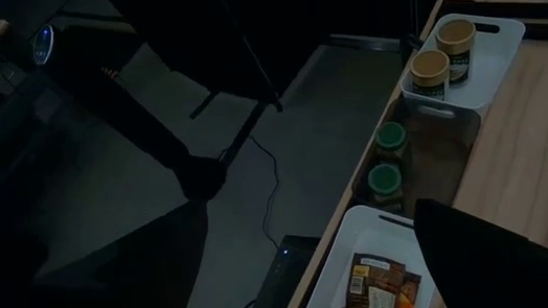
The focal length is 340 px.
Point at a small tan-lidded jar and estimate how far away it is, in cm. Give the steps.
Pixel: (456, 33)
Edge pixels: (455, 20), (455, 85)
Apparent size = 85 − 20 = 65 px
Actual size ≈ 11.3 cm
Depth = focal length × actual size / apparent size = 340 × 11.3 / 65 = 59.1 cm
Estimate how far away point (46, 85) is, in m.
2.277
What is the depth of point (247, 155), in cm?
191.6
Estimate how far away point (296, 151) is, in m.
1.807
